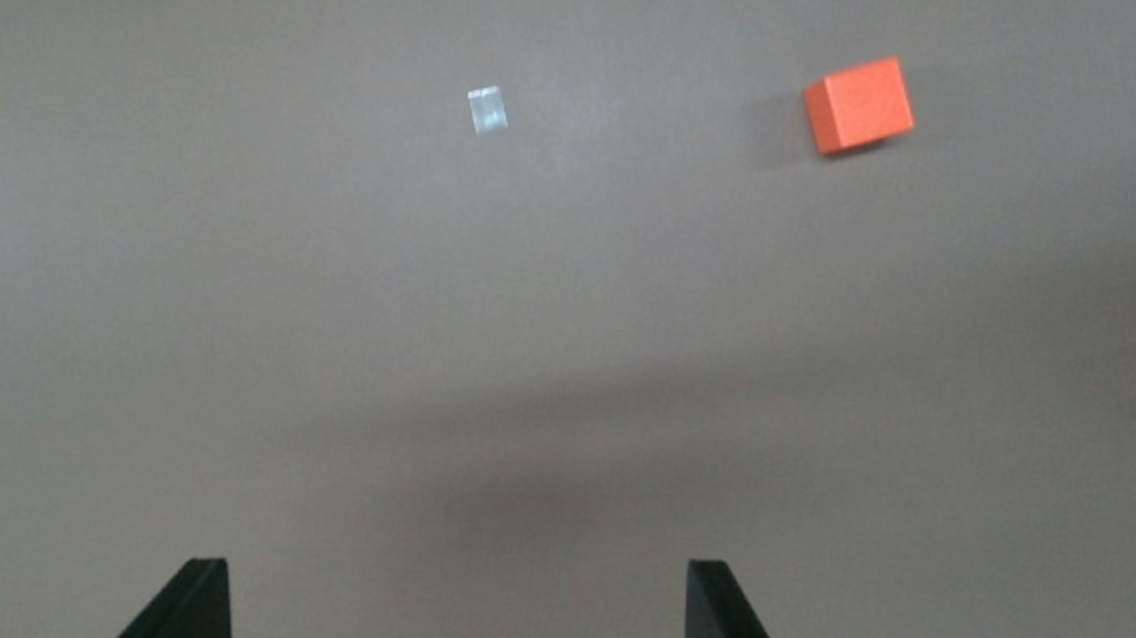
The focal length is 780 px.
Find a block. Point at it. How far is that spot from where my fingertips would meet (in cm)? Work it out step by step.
Where the fingertips would meet: at (461, 576), depth ~ 16.4 cm
Block: at (857, 105), depth ~ 51.6 cm
Ahead = object depth - fingertip depth = 51.6 - 16.4 = 35.2 cm
Right of the fingertips ~ 24.2 cm
Down from the fingertips ~ -18.1 cm
Distance = sqrt(ahead**2 + right**2 + down**2) = sqrt(35.2**2 + 24.2**2 + (-18.1)**2) = 46.4 cm
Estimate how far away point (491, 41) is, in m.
0.568
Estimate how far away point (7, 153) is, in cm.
59.8
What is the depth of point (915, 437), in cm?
56.9
